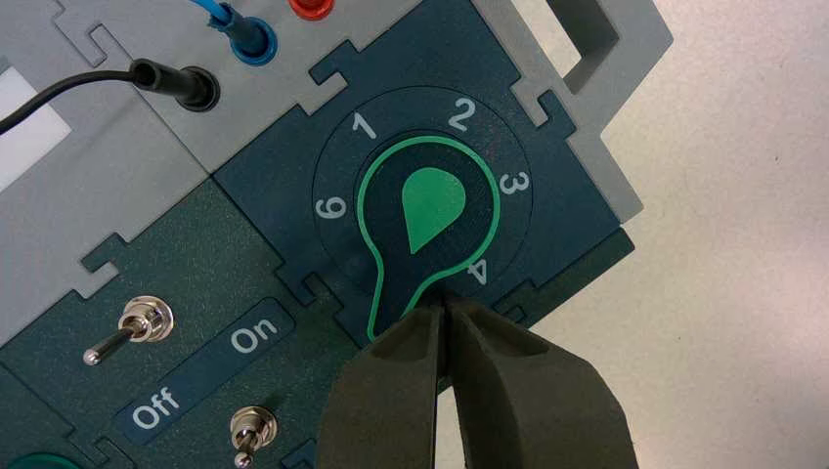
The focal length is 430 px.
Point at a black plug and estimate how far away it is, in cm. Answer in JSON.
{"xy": [176, 82], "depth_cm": 11.2}
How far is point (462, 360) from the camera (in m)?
0.110
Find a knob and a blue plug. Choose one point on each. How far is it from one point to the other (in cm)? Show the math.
Knob: at (434, 195), depth ~ 12.0 cm
Blue plug: at (243, 34), depth ~ 11.4 cm
Offset across the image ~ 6.8 cm
Depth offset = 12.0 - 11.4 = 0.6 cm
Straight-line distance = sqrt(offset across the image**2 + depth offset**2) = sqrt(6.8**2 + 0.6**2) = 6.8 cm
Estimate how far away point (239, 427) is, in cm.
14.9
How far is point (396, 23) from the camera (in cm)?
13.1
